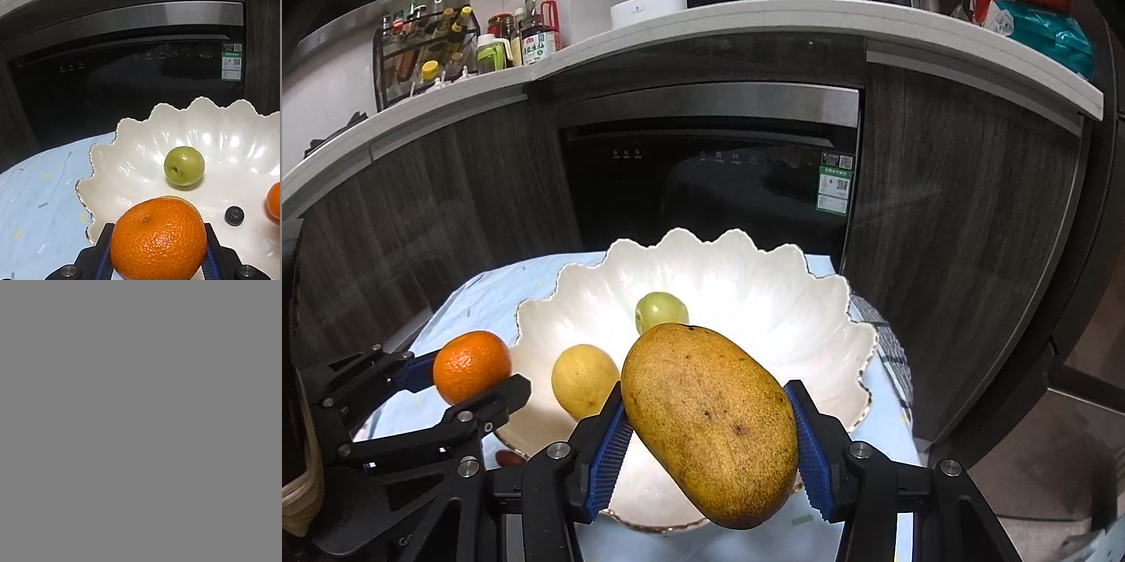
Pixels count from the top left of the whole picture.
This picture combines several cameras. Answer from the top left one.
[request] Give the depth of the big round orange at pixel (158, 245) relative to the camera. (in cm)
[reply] 8.5 cm
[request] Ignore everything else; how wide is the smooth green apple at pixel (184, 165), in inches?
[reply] 1.9 in
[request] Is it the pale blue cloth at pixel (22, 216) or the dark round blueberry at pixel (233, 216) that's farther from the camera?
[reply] The pale blue cloth
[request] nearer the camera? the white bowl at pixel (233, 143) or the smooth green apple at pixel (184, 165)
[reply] The smooth green apple
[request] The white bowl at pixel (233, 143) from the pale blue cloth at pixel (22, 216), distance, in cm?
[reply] 31.7 cm
